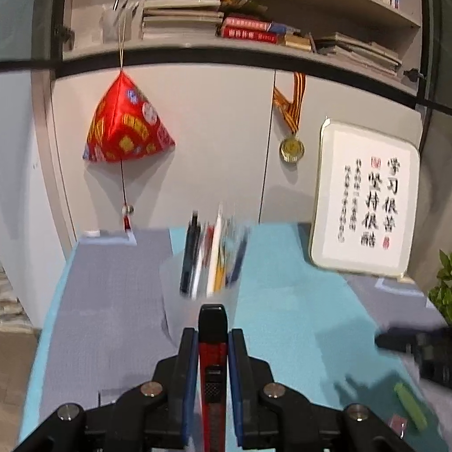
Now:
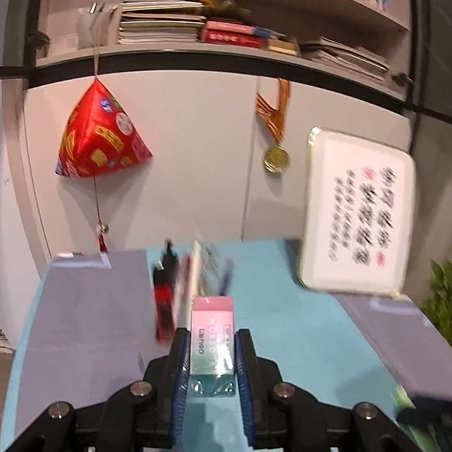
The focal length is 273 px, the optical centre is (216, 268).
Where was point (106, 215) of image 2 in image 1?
[131, 197]
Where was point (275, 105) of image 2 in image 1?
[291, 98]
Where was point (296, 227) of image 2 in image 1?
[309, 213]
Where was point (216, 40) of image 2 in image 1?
[234, 36]
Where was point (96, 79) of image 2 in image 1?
[121, 71]
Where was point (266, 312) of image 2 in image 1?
[278, 286]
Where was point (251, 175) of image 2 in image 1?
[267, 163]
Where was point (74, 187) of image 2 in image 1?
[100, 172]
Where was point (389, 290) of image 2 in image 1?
[393, 271]
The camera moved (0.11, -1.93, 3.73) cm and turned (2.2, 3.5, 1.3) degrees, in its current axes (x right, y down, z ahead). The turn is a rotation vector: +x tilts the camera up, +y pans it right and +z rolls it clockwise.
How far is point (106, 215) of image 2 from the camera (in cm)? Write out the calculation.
Same point in image 1: (131, 197)
Lens distortion: too large to triangulate
Depth by eye ≈ 60.7 cm
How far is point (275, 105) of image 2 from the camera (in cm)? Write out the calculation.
Same point in image 1: (291, 98)
Lens distortion: too large to triangulate
Depth by eye ≈ 53.1 cm
